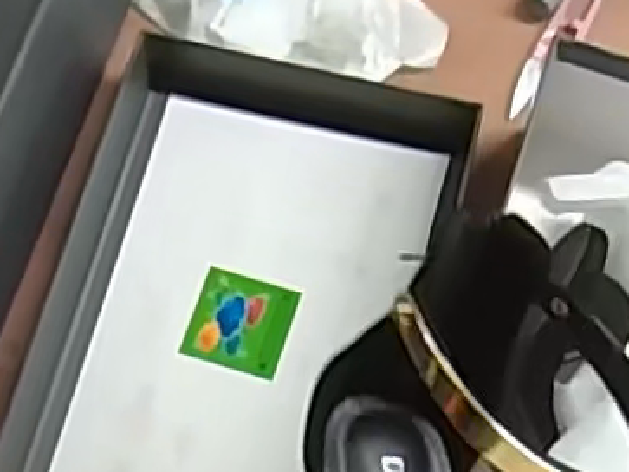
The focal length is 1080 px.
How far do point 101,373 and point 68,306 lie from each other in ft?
0.124

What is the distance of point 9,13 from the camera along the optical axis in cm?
49.2

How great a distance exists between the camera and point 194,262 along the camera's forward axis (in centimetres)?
56.0

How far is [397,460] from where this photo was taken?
34.6cm

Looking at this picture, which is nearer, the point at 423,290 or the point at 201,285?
the point at 423,290

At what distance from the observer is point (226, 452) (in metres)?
0.525

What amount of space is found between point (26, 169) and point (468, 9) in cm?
25.6

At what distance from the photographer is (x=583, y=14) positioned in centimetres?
59.9

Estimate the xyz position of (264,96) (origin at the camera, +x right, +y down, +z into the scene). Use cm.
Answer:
(-2.6, -7.3, 58.1)

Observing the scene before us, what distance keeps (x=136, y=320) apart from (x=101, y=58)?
0.147 meters

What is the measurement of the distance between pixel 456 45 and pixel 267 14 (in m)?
0.106

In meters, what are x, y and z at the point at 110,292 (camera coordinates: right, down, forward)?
(-0.105, 0.029, 0.557)

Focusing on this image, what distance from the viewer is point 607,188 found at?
47.1 centimetres

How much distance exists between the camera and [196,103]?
58.7cm

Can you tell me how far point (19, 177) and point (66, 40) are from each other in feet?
0.243

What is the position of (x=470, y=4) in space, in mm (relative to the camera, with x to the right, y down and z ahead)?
(87, -128, 612)

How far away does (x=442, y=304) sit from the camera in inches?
12.02

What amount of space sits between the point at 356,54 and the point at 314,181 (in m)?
0.076

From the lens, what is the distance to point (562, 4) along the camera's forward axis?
59.9 centimetres

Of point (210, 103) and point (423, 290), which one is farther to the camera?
point (210, 103)
